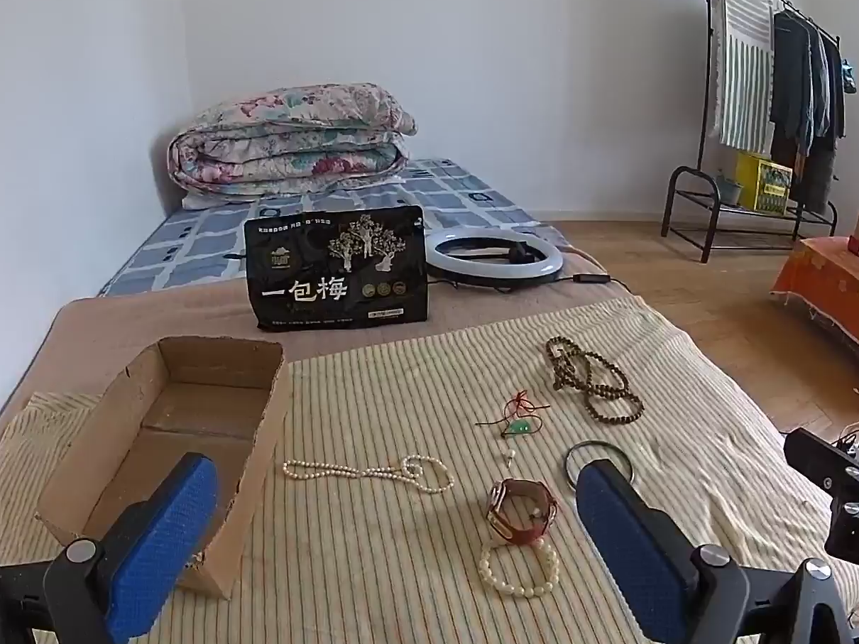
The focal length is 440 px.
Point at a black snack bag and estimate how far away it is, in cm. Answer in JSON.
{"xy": [314, 267], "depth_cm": 55.5}
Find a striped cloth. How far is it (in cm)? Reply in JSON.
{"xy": [361, 616], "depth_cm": 25.9}
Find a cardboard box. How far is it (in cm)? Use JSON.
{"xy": [211, 395], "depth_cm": 45.0}
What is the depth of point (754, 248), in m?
1.741
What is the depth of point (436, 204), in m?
1.126
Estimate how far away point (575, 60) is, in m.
1.544
